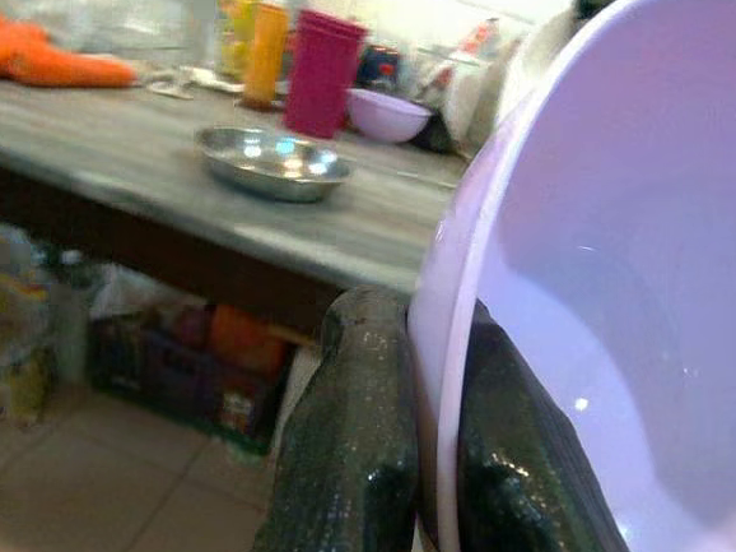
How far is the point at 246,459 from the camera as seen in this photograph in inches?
43.77

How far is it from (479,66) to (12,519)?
1.124 meters

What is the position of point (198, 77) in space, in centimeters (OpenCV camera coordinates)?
(-29.1, -34.0, 87.3)

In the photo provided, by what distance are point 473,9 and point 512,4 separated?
0.070m

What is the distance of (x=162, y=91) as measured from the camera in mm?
755

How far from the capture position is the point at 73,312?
3.422 feet

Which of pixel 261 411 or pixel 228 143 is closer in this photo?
pixel 228 143

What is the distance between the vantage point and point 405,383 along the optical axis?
65 millimetres

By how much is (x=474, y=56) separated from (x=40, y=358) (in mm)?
1020

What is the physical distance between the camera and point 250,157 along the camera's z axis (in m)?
0.539

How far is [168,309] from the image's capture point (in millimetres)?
1052

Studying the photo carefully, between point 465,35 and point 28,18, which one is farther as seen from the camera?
point 465,35

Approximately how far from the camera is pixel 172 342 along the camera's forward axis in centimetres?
105.7

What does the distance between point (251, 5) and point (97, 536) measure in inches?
38.44

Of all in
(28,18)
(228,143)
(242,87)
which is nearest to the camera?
(228,143)

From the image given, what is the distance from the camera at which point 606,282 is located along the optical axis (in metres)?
0.133

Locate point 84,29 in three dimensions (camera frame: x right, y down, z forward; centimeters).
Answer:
(-41.2, -35.7, 73.9)

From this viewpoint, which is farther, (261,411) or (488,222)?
(261,411)

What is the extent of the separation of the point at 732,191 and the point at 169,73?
0.813 meters

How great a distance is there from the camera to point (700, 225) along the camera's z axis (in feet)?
0.428

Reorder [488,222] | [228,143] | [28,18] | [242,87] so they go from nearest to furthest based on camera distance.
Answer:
1. [488,222]
2. [228,143]
3. [28,18]
4. [242,87]

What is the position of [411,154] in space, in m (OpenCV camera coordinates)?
(0.073, -0.203, 0.866)

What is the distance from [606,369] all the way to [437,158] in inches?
30.94
